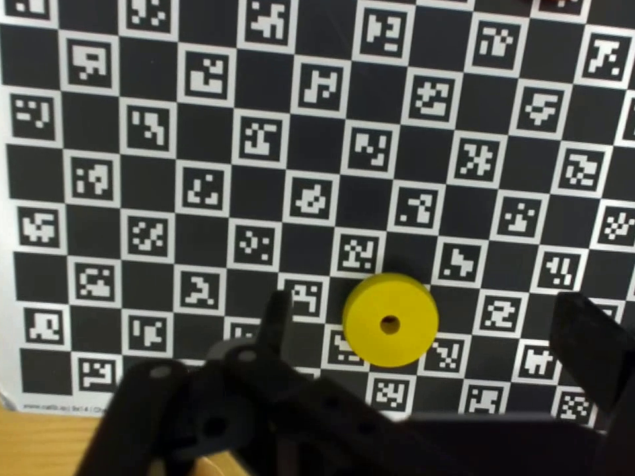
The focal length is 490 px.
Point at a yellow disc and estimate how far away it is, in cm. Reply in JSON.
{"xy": [391, 316], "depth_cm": 19.0}
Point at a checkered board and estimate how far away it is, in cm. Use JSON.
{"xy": [243, 147], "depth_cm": 17.6}
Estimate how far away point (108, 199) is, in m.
0.18
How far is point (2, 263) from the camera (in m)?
0.18
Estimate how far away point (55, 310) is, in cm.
19.0
